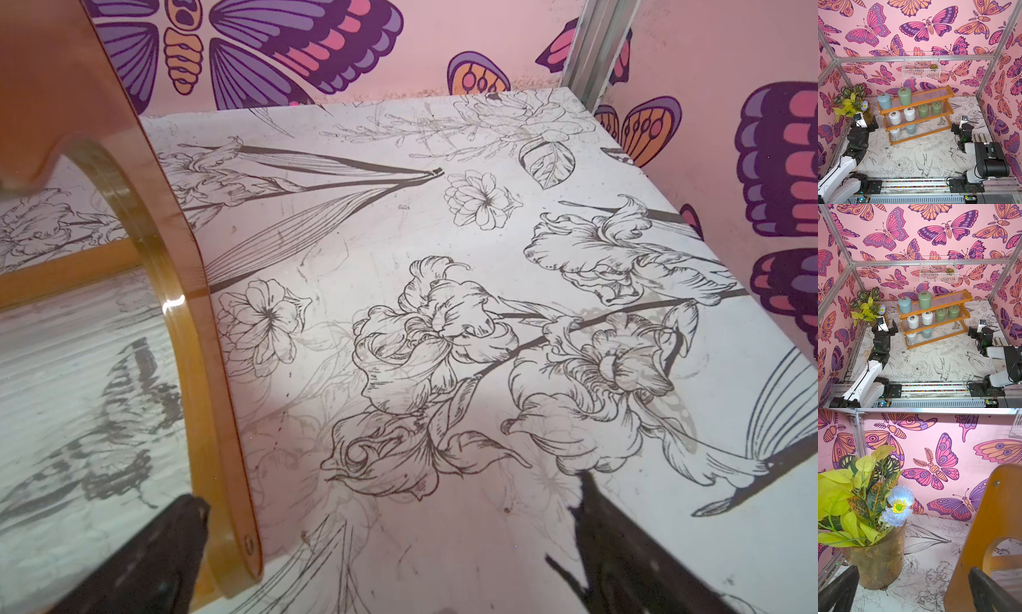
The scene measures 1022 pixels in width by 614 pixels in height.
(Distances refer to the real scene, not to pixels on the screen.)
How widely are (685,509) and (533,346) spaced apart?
0.089 meters

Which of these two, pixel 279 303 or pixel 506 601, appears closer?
pixel 506 601

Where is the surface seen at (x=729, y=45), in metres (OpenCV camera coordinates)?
(0.232, -0.177, 0.289)

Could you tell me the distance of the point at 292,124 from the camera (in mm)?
346

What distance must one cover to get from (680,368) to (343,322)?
18.2 cm

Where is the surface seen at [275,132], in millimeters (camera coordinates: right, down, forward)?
(-122, -148, 338)

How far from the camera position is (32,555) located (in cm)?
14.7

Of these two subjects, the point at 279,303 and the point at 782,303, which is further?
the point at 782,303

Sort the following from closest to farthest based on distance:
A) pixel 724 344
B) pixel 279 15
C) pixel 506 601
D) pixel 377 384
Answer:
1. pixel 506 601
2. pixel 377 384
3. pixel 724 344
4. pixel 279 15

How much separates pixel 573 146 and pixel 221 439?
33.9 cm

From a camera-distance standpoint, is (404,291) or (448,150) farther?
(448,150)

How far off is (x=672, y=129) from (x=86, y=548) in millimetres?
473

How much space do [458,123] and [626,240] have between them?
177mm

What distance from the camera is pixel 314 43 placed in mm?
363

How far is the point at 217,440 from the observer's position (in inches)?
5.42

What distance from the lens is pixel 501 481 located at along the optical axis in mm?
174

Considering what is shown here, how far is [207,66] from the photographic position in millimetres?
357

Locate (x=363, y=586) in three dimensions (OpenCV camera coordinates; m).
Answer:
(-0.017, 0.100, 0.148)

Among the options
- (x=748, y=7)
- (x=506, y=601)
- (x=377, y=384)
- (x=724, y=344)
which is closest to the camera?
(x=506, y=601)

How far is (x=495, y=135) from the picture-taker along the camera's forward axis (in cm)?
34.5

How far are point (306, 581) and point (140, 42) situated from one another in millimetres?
427

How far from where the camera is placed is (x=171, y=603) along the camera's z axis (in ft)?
0.266

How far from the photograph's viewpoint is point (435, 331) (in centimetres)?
22.0
